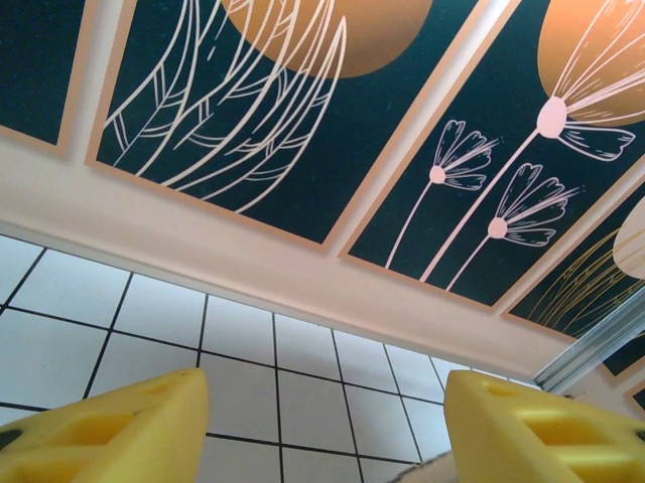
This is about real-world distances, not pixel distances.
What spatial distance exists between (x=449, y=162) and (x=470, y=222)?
11.3 cm

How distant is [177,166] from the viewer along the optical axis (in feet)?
1.581

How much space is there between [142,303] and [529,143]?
538mm

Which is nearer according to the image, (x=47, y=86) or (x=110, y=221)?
(x=47, y=86)

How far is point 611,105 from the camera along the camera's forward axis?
0.511 meters

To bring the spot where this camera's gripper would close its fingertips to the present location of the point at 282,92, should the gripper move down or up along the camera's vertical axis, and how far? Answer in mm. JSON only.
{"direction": "up", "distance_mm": 205}

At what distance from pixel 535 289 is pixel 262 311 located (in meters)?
0.480

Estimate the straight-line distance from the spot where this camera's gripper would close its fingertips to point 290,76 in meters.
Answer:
0.411

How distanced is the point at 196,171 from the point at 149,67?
0.124 meters

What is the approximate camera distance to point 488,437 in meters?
0.072

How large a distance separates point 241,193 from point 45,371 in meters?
0.282

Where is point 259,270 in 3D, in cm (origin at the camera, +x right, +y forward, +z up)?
(-9.0, 58.8, -3.9)

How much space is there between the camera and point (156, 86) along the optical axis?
1.399 feet

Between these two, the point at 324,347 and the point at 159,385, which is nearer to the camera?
the point at 159,385

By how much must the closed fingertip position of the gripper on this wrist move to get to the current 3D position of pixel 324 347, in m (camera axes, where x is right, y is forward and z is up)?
(0.004, 0.488, -0.118)

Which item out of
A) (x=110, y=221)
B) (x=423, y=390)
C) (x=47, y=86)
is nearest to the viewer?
(x=47, y=86)

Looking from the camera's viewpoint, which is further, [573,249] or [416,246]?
[573,249]

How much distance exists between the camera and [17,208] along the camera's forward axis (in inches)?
18.97

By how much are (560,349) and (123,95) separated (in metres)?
0.897

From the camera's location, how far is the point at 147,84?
0.424 meters

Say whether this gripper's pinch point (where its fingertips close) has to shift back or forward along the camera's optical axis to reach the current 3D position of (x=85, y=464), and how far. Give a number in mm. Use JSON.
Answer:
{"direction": "back", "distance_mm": 36}

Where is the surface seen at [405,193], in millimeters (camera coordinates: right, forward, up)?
(117, 548, 69)

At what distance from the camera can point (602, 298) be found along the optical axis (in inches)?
29.14

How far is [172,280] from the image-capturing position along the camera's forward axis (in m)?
0.536

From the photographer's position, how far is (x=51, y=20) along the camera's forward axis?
1.250 feet

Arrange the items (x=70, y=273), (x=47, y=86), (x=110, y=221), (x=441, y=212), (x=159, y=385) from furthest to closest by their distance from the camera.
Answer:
(x=441, y=212) > (x=110, y=221) > (x=70, y=273) > (x=47, y=86) > (x=159, y=385)

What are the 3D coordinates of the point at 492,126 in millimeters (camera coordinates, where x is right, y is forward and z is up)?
(219, 506, 150)
